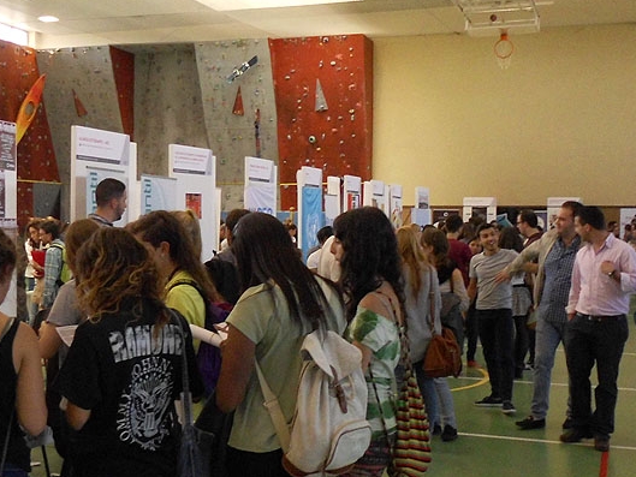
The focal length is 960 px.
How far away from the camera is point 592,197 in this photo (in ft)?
64.8

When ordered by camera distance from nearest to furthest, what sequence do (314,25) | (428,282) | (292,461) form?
(292,461) < (428,282) < (314,25)

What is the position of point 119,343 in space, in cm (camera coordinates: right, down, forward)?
(-51, 27, 243)

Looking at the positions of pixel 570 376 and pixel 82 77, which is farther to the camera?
pixel 82 77

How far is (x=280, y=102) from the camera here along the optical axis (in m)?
19.1

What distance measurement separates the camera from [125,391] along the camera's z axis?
2.44 meters

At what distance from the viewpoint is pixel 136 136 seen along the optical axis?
20.6m

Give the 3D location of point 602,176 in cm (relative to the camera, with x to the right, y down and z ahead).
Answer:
(549, -119, 1971)

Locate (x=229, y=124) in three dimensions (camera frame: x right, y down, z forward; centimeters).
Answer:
(-182, -231, 1953)

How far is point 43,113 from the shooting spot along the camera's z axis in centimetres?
2022

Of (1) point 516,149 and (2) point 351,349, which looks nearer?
(2) point 351,349

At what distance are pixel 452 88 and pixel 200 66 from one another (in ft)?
16.9

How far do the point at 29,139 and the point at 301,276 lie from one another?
18.5 m

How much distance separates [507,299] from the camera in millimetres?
7574

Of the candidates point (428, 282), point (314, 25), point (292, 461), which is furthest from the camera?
point (314, 25)

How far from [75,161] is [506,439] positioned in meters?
3.43

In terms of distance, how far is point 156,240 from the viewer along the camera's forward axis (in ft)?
11.0

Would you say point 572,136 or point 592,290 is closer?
point 592,290

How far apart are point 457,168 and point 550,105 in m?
2.12

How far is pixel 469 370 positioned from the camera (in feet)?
31.9

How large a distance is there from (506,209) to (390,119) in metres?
3.03

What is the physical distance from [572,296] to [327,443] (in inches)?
165

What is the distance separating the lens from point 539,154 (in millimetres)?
19918
